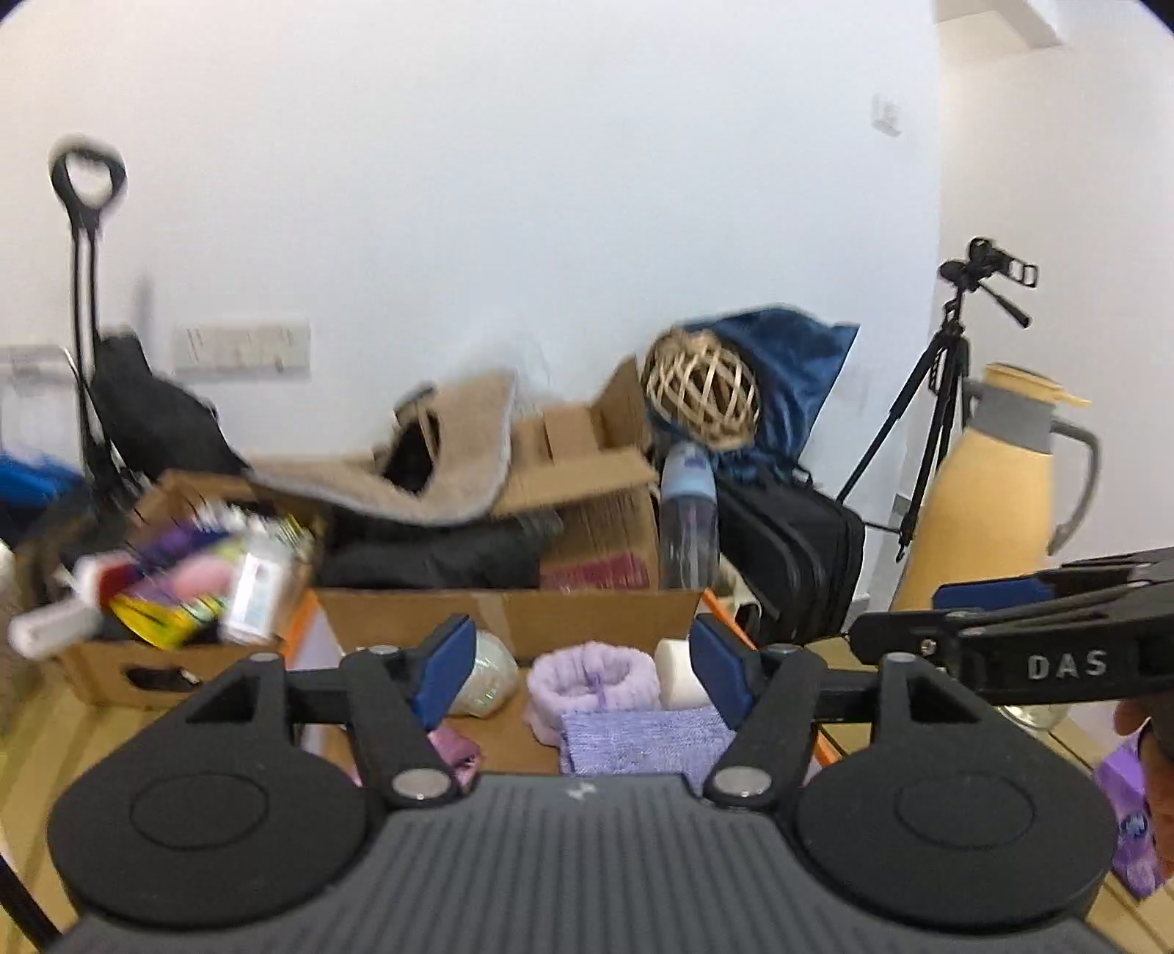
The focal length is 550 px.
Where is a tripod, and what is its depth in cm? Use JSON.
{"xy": [940, 390], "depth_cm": 87.6}
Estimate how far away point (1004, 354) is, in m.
1.418
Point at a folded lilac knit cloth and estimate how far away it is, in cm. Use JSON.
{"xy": [643, 742], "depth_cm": 31.6}
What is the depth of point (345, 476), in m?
0.524
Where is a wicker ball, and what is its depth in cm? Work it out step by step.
Location: (701, 401)
Endpoints: (649, 347), (756, 427)
Size in the image = sqrt((756 - 649)^2 + (427 - 347)^2) = 134 px
Real size: about 22.5 cm
Distance = focal length * real size / size in the image = 550 * 22.5 / 134 = 92.4 cm
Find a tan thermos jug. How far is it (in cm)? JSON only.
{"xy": [991, 485], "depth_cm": 37.1}
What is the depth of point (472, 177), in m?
0.777
